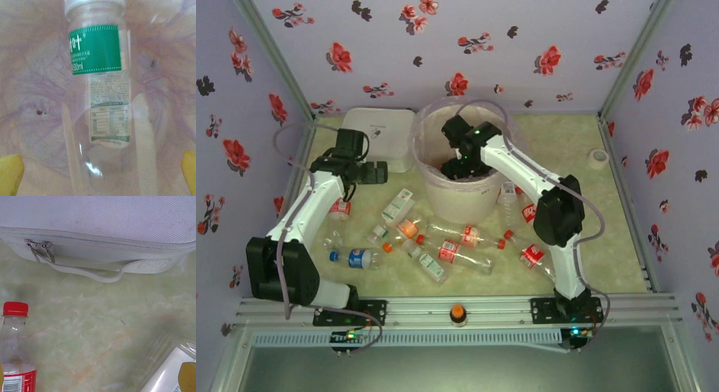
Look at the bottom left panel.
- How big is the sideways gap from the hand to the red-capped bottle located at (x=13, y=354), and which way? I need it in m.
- 0.111 m to the left
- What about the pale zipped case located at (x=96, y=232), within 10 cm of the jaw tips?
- no
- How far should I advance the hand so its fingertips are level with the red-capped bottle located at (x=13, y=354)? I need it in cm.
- 11.4 cm
